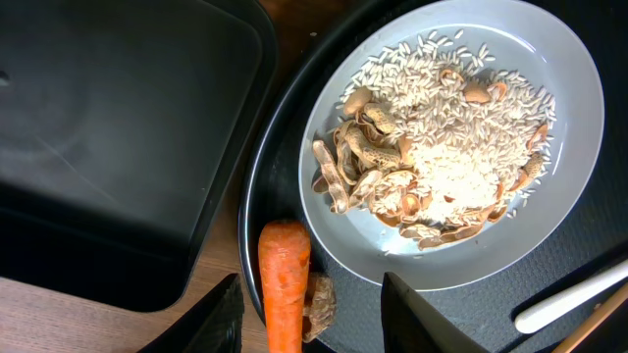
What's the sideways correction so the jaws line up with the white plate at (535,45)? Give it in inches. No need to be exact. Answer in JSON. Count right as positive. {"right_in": 5}
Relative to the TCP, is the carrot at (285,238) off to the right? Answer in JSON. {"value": false}
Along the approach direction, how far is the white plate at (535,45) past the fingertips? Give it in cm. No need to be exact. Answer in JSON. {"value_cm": 13}
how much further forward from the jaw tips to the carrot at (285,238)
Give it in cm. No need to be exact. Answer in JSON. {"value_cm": 9}
